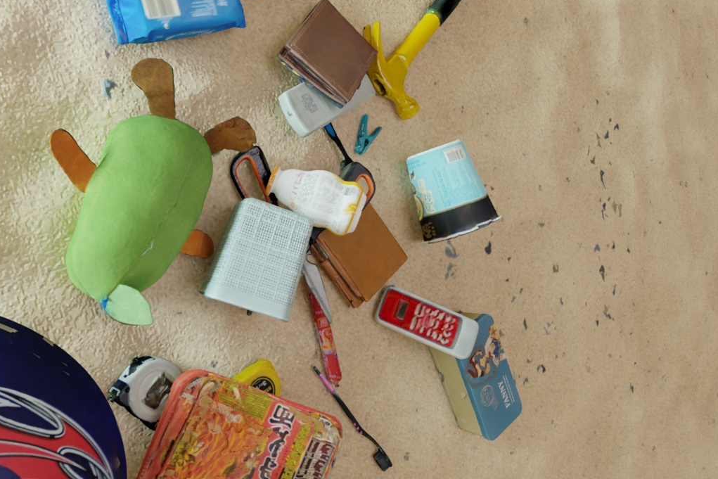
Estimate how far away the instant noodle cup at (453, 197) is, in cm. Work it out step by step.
Opposite edges: (434, 147), (464, 234)
Actual size ≈ 12.5 cm
Apparent size = √((464 - 434)² + (234 - 147)²) = 92 px
Focal length ≈ 650 px
Depth = focal length × actual size / apparent size = 650 × 12.5 / 92 = 88.3 cm
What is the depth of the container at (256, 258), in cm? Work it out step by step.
Opposite edges: (279, 207), (243, 309)
Actual size ≈ 11.6 cm
Apparent size = √((279 - 243)² + (309 - 207)²) = 108 px
Depth = focal length × actual size / apparent size = 650 × 11.6 / 108 = 69.8 cm
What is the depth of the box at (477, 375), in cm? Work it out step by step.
Opposite edges: (461, 313), (504, 429)
Actual size ≈ 17.7 cm
Apparent size = √((504 - 461)² + (429 - 313)²) = 124 px
Depth = focal length × actual size / apparent size = 650 × 17.7 / 124 = 92.8 cm
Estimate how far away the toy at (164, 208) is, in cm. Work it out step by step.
Opposite edges: (242, 117), (88, 296)
Actual size ≈ 23.3 cm
Apparent size = √((242 - 88)² + (296 - 117)²) = 236 px
Depth = focal length × actual size / apparent size = 650 × 23.3 / 236 = 64.2 cm
